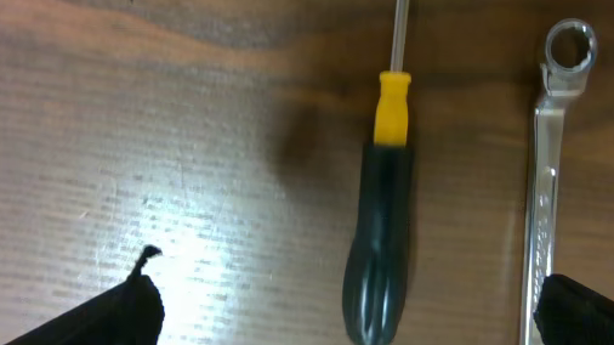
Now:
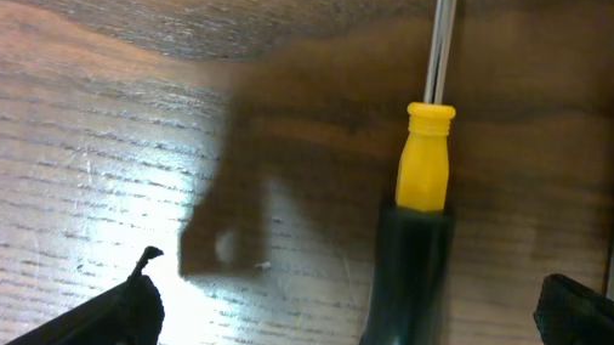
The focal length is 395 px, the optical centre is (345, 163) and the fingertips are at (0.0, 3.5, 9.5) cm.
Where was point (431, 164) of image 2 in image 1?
[396, 114]
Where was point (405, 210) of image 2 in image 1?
[380, 146]
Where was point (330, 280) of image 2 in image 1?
[329, 207]
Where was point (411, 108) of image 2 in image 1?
[381, 75]
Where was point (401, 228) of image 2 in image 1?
[378, 158]
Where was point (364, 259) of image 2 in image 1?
[353, 189]
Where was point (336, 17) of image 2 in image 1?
[330, 18]
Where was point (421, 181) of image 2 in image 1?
[390, 126]
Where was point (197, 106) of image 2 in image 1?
[233, 80]
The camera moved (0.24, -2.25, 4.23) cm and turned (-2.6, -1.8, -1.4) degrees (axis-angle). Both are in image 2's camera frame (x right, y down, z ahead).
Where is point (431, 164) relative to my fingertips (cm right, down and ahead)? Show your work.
In image 1: (396, 114)
Lens distortion: small
Corrected for the turn = (396, 114) rotated by (2.6, 1.8, 1.4) degrees = (410, 97)
Shift in y = 97 - 164 = -67 px
Pixels from centre = 97 - 163 = -66 px
Depth = (focal length * move down - pixels from centre * move ahead) / shift = (395 * (-2.25) - (-66) * 4.23) / (-67) = (-888.75 - (-279.18)) / (-67) = -609.57 / (-67) = 9.1 cm
Right of the camera = (x - centre x) * depth / focal length = (431 - 345) * 9.1 / 395 = 2.0 cm
Down from the camera = (y - centre y) * depth / focal length = (164 - 163) * 9.1 / 395 = 0.0 cm
Offset = (right, down, depth) - fingertips = (2.0, 0.0, 9.1) - (0.0, 3.5, 9.5) = (2.0, -3.5, -0.4) cm
Would the fingertips close on that exact spot? no
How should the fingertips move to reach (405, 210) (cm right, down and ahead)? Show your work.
In image 1: (380, 146)
Lens distortion: small
Corrected for the turn = (380, 146) rotated by (2.6, 1.8, 1.4) degrees = (393, 129)
Shift in y = 129 - 210 = -81 px
Pixels from centre = 129 - 163 = -34 px
Depth = (focal length * move down - pixels from centre * move ahead) / shift = (395 * (-2.25) - (-34) * 4.23) / (-81) = (-888.75 - (-143.82)) / (-81) = -744.93 / (-81) = 9.2 cm
Right of the camera = (x - centre x) * depth / focal length = (405 - 345) * 9.2 / 395 = 1.4 cm
Down from the camera = (y - centre y) * depth / focal length = (210 - 163) * 9.2 / 395 = 1.1 cm
Offset = (right, down, depth) - fingertips = (1.4, 1.1, 9.2) - (0.0, 3.5, 9.5) = (1.4, -2.4, -0.3) cm
Would the fingertips close on that exact spot? no
